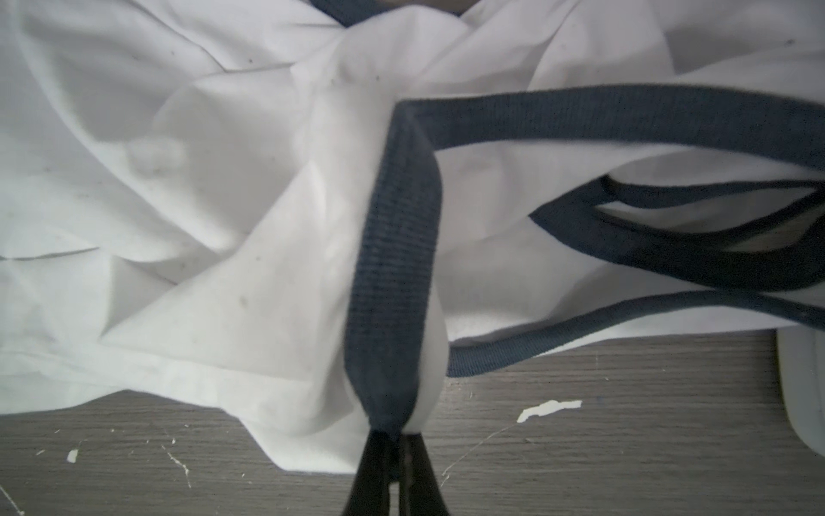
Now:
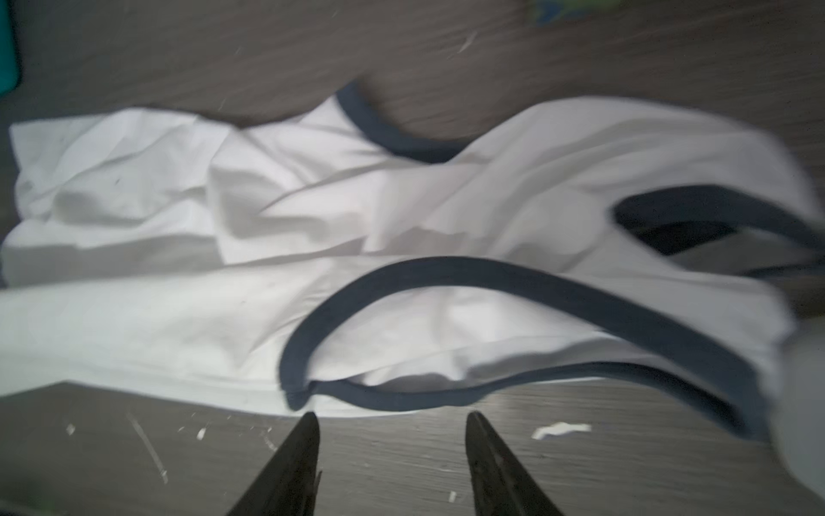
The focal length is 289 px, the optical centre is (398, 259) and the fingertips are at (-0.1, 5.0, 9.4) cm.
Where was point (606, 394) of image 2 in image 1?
[602, 363]
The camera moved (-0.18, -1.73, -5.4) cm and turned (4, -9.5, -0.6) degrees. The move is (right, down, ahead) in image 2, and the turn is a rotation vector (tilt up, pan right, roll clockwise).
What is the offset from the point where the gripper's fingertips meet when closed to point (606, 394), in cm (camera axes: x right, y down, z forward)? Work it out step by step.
Match in image 1: (602, 363)
Lens distortion: small
Corrected for the turn = (602, 363) rotated by (-4, 9.5, 0.6) degrees = (691, 407)
Shift in x = 691 - 606 = 85 px
Pixels from centre = 691 - 398 = 293 px
Depth = (focal length * move right - pixels from centre * move ahead) / shift = (289 * (-0.18) - 293 * (-5.4)) / 85 = (-52.02 - (-1582.2)) / 85 = 1530.18 / 85 = 18.0 cm
Right of the camera ≈ 13.0 cm
Down from the camera ≈ 7.9 cm
Offset = (right, down, depth) - fingertips = (13.0, 7.9, 18.0) - (-0.1, 5.0, 9.4) = (13.1, 2.9, 8.6) cm
Between the fingers? no
